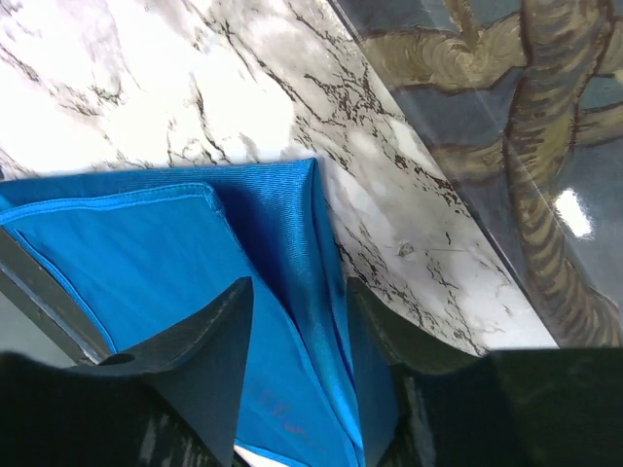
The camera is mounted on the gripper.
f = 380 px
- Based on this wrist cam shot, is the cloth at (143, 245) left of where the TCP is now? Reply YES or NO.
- YES.
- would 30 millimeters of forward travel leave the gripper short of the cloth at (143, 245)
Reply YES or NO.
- YES.
